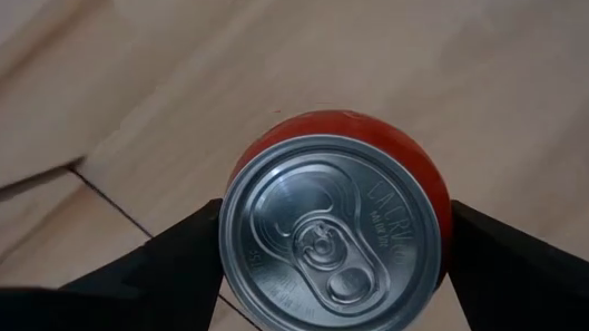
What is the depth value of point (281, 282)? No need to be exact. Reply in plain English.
Roughly 9 cm from the viewpoint.

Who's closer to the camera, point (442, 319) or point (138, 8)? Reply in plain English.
point (138, 8)

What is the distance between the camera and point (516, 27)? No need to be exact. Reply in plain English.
Roughly 22 cm from the viewpoint.

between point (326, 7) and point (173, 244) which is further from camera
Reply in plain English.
Point (326, 7), I'd say.

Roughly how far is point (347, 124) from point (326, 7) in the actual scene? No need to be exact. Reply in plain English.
About 14 cm.

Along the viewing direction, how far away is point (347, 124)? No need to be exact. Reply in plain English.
9 cm or so.

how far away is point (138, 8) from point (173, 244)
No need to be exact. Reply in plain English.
I'd say 20 cm.

